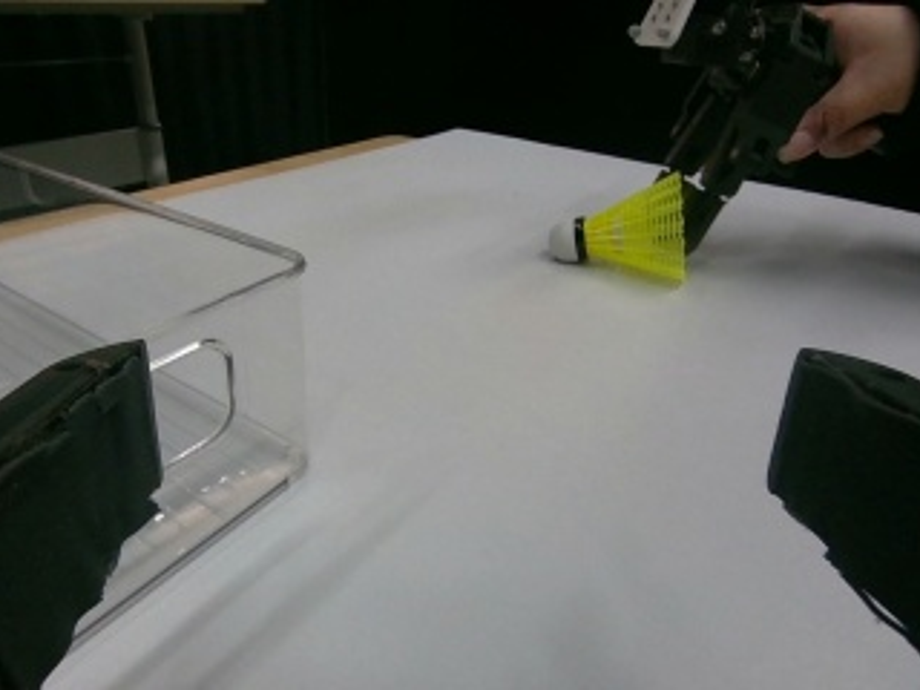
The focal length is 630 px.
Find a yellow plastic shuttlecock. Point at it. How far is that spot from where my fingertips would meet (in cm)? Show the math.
Where the fingertips would meet: pixel (458, 386), depth ≈ 11.4 cm
Yellow plastic shuttlecock: pixel (631, 237), depth ≈ 36.9 cm
Forward = object depth − fingertip depth = 36.9 − 11.4 = 25.5 cm
Right of the fingertips ≈ 12.4 cm
Down from the fingertips ≈ -7.2 cm
Total distance = √(forward² + right² + down²) = √(25.5² + 12.4² + (-7.2)²) = 29.3 cm
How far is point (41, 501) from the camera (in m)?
0.063
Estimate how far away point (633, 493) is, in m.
0.218
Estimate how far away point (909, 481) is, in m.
0.068
